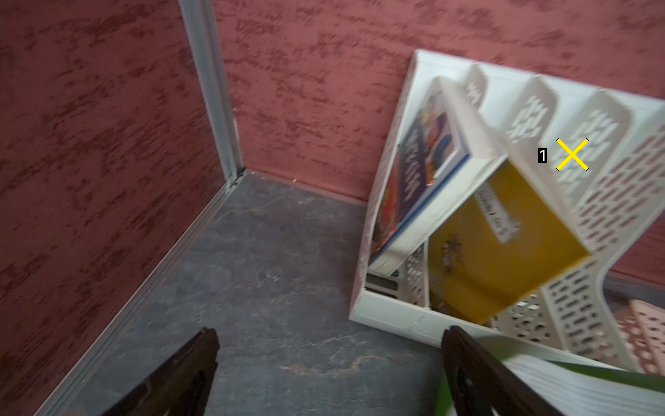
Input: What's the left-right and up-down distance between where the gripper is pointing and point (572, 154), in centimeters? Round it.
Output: 33cm right, 0cm up
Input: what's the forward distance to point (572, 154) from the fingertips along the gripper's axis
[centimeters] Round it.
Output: 25cm
